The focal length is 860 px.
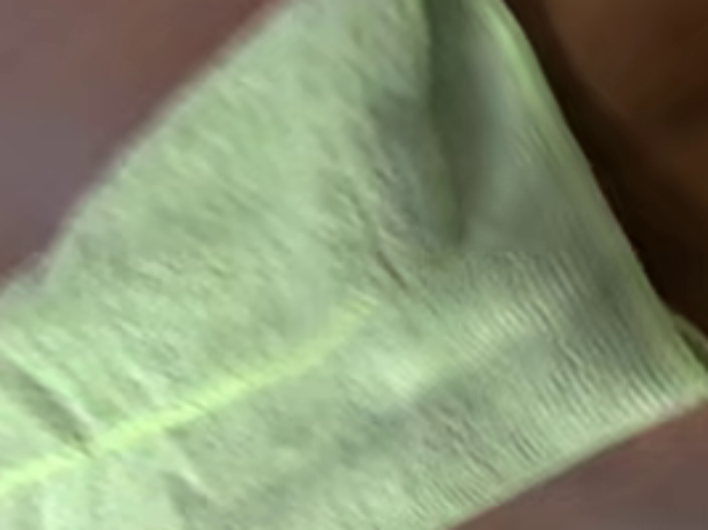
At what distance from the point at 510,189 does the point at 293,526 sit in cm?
9.1

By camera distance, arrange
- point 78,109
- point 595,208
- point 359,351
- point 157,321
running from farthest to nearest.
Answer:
point 78,109
point 157,321
point 359,351
point 595,208

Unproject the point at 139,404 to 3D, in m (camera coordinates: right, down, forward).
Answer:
(-0.053, 0.035, 0.222)

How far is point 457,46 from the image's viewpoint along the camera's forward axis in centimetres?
15.8

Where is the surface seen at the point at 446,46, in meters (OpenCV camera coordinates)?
(0.017, -0.040, 0.157)

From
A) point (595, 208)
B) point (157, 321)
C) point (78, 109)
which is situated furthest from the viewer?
point (78, 109)

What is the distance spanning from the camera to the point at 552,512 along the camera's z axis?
16.1 cm

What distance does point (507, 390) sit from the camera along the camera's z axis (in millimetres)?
162

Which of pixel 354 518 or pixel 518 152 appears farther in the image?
pixel 354 518

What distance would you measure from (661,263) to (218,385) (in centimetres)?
10.6

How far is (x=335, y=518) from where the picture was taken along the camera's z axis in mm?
184

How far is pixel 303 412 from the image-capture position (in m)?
0.191

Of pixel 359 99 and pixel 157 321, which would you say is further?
pixel 157 321

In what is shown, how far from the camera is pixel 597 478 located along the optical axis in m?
0.156

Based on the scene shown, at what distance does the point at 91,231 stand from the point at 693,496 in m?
0.149

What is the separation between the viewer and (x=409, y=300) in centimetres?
16.6

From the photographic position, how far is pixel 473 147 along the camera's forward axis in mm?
159

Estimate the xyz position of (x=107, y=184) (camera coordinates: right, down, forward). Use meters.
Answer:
(-0.058, -0.019, 0.214)

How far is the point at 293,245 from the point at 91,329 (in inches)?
2.73

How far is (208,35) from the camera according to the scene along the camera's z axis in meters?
0.231

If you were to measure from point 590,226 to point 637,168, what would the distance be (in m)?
0.015

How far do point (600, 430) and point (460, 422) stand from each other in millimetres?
29

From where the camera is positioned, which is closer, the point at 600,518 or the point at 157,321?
the point at 600,518
